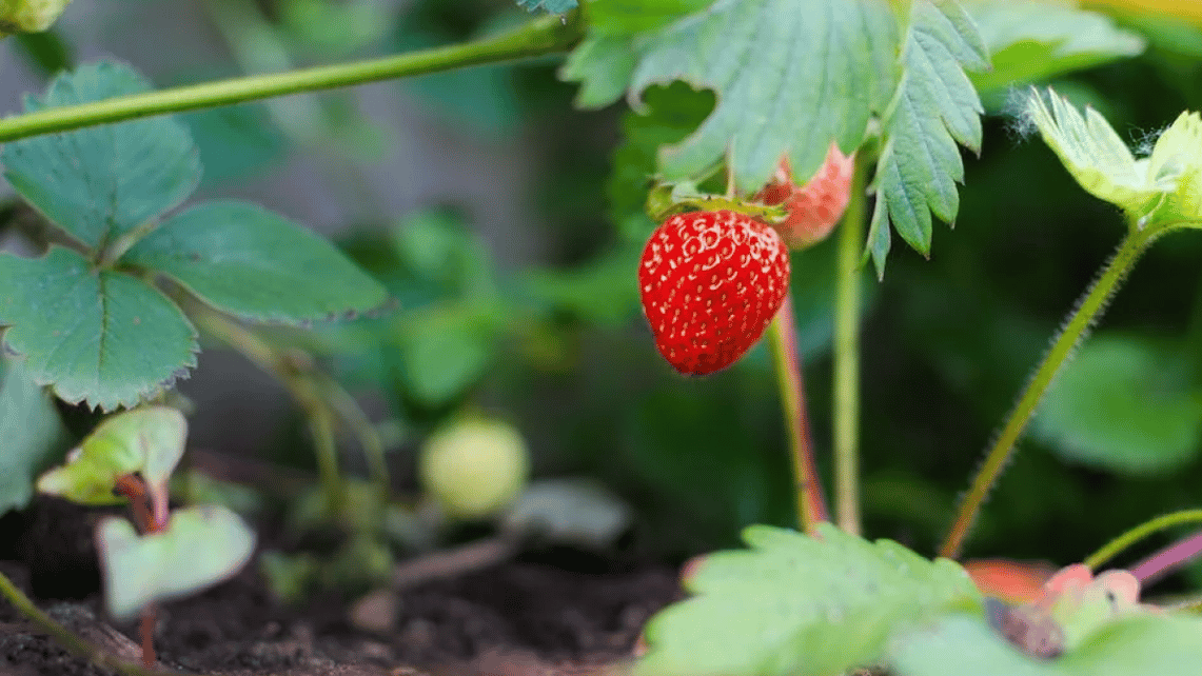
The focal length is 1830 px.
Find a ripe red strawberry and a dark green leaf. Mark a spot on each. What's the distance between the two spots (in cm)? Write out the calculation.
Ripe red strawberry: at (711, 286), depth ≈ 26.7 cm
Dark green leaf: at (927, 123), depth ≈ 25.9 cm
Difference in the image plane ≈ 3.8 cm
Depth difference = 26.7 - 25.9 = 0.8 cm
Straight-line distance = √(difference in the image plane² + depth difference²) = √(3.8² + 0.8²) = 3.9 cm
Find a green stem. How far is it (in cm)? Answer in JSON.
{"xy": [849, 357], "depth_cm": 33.8}
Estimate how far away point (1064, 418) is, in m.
0.41
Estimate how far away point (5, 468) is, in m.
0.29
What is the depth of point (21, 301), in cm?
27.1
